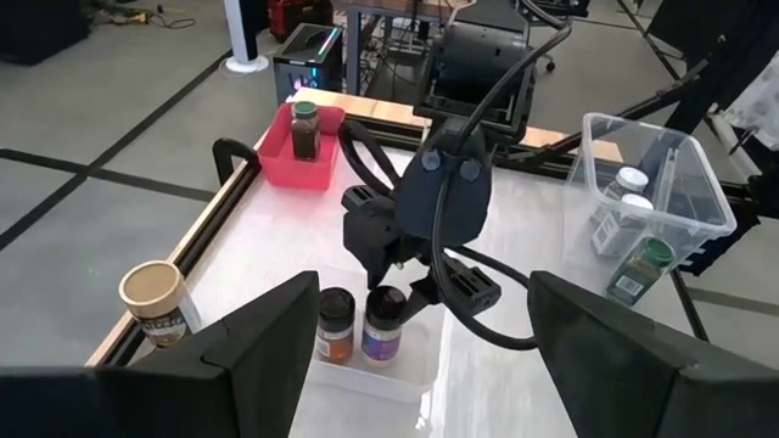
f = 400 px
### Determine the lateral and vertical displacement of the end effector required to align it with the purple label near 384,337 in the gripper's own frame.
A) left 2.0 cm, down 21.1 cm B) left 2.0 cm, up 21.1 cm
A) left 2.0 cm, down 21.1 cm

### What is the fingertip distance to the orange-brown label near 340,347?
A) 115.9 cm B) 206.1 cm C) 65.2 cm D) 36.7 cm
D) 36.7 cm

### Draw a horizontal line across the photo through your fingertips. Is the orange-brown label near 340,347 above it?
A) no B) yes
A) no

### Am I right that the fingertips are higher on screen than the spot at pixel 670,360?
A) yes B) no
A) yes

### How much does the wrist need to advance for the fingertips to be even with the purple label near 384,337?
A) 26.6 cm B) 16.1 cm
A) 26.6 cm

